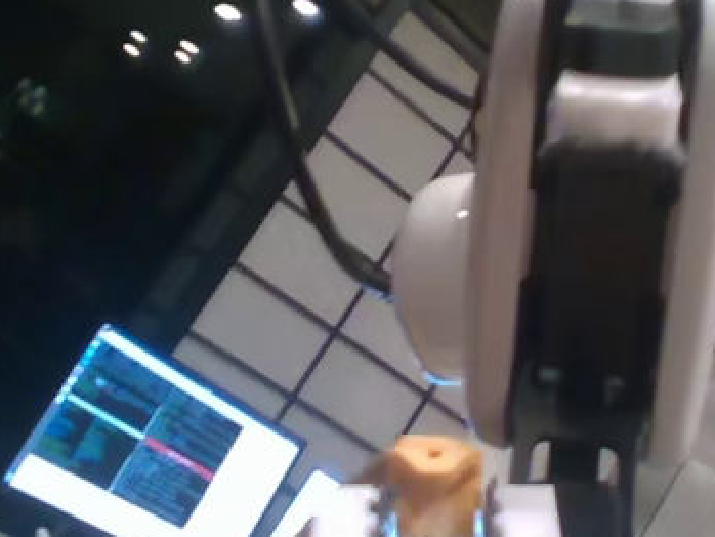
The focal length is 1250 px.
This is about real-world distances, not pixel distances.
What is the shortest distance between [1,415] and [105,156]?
2.161 ft

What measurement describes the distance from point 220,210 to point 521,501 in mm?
2896

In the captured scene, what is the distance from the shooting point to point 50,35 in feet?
9.865

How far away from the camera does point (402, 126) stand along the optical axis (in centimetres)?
320.8

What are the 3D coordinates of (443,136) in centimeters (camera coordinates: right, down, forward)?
(22.3, -34.4, 323.6)

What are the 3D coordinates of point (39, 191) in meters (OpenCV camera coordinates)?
(-0.732, -0.179, 2.979)

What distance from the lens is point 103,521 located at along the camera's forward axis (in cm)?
218.4

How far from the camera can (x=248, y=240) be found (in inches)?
115.23

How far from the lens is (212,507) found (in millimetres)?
2266

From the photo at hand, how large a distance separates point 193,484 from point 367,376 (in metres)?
0.684

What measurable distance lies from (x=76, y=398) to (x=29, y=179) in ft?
3.103

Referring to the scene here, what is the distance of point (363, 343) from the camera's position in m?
2.843

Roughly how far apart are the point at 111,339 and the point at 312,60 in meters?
1.177

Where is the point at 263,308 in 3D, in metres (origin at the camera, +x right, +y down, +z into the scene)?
(-0.214, 0.091, 2.884)

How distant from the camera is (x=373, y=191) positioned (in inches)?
124.70

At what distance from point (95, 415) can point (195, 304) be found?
72.9 centimetres

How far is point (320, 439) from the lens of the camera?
2.800 m

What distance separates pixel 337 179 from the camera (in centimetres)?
313.5
